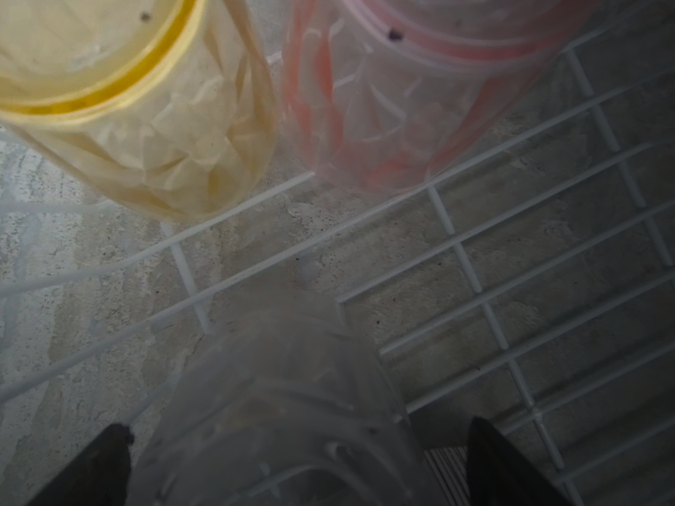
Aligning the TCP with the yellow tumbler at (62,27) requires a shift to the left.
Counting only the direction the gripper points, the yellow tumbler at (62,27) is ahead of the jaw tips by 23 millimeters.
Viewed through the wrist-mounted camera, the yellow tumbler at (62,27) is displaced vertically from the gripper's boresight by 87 millimeters up.
